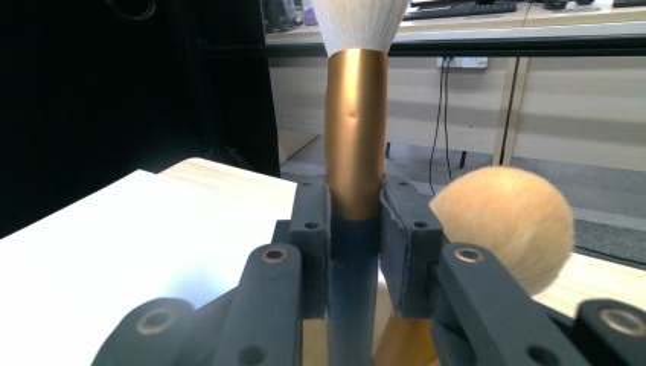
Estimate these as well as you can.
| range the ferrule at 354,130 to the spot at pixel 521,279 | 70 millimeters |
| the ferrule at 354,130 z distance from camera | 92 millimeters |
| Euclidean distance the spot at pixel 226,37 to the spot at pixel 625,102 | 1384 millimeters |
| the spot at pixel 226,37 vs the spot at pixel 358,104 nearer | the spot at pixel 358,104 |
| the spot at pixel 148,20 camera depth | 1298 millimeters |
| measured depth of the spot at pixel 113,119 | 1255 millimeters |
